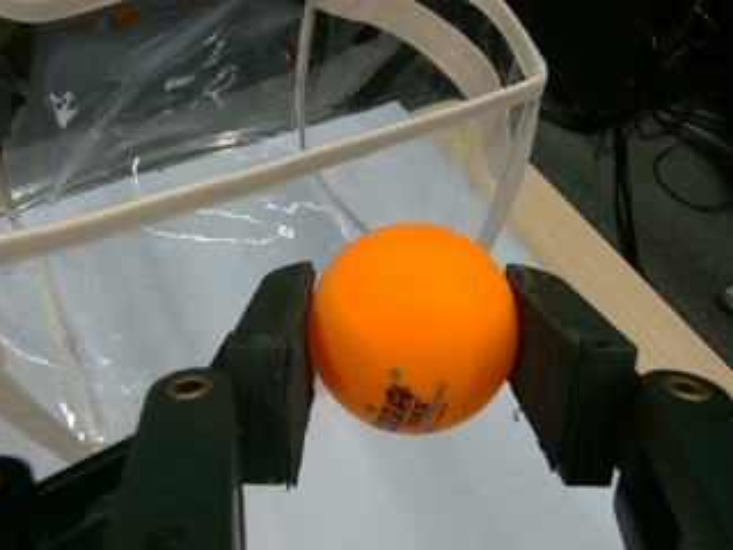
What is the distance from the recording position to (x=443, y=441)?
331 mm

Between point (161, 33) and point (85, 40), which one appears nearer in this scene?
point (85, 40)

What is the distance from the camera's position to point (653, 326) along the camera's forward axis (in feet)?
1.393

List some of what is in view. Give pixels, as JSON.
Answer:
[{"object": "glossy clear-plastic bag", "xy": [168, 127]}, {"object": "smooth matt plastic ball", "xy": [411, 328]}]

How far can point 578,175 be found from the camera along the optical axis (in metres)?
1.437

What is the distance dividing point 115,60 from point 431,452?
30.3 cm

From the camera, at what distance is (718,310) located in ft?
4.021

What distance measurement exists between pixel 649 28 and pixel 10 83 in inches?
58.05

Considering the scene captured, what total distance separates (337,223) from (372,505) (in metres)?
0.219

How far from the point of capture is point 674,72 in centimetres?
158.4

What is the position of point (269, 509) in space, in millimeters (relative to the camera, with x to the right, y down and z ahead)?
(-58, 140, 296)

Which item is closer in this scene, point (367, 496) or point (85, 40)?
point (85, 40)

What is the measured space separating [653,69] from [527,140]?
1682 mm

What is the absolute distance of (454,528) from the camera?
30.2cm

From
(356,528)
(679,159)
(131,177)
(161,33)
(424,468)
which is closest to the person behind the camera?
(161,33)

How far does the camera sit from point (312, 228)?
0.414 meters

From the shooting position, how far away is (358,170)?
457mm

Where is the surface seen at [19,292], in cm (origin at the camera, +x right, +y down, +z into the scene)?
(-24.7, 1.2, 35.2)
